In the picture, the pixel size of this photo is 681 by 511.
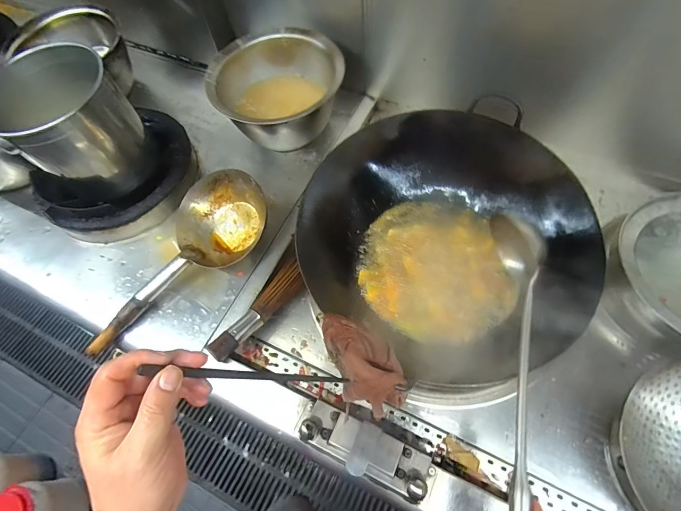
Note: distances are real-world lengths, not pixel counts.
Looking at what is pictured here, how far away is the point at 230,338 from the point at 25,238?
0.573 m

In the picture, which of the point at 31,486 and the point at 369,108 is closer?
the point at 369,108

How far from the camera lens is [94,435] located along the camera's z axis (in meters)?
0.256

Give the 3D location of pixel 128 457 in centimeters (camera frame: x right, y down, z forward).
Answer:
(-14.9, 14.2, 25.3)

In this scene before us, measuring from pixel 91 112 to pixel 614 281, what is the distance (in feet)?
3.386

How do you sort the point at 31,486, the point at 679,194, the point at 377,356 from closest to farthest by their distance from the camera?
the point at 377,356
the point at 679,194
the point at 31,486

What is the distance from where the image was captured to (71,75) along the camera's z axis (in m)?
0.779

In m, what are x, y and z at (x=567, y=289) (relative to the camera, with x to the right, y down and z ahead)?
(0.342, 0.051, 0.543)

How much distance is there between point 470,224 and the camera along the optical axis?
726mm

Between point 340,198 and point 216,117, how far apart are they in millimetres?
546

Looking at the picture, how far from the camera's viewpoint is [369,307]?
0.653 m

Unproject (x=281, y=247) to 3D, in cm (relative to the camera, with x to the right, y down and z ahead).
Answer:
(-12.6, -1.7, 76.6)

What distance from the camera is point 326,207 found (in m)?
0.663

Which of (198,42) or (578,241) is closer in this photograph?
(578,241)

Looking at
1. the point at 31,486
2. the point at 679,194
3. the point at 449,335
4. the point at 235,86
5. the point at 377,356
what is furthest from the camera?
the point at 31,486

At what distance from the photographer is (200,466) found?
4.216 ft

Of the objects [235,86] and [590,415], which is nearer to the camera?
[590,415]

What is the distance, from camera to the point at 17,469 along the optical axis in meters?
1.251

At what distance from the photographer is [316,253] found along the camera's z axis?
648mm

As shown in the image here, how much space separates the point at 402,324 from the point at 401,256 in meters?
0.132

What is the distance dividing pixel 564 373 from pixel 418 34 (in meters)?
0.942

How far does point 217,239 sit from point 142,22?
790 millimetres

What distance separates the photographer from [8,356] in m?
1.712
